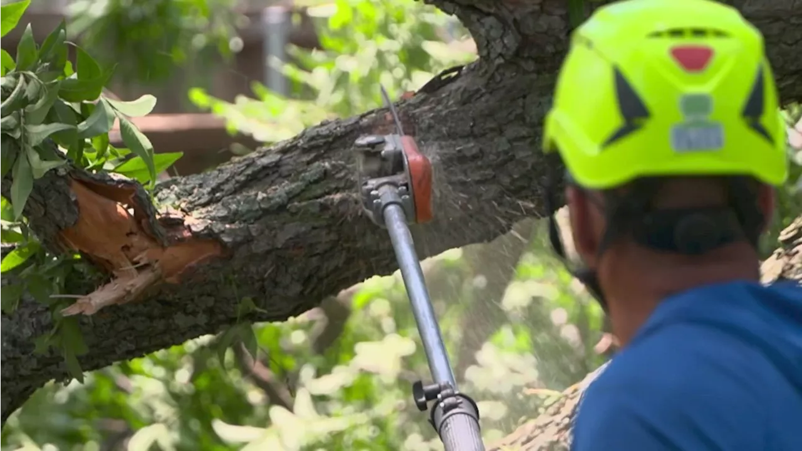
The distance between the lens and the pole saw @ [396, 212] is 2.93 metres.
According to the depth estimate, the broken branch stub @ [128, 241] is 3.06 metres from the camera.
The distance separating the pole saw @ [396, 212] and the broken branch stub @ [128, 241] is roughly 0.58 metres.
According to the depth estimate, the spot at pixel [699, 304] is 1.99 metres from the camera.
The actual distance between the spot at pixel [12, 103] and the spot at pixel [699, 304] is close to 1.54 metres.
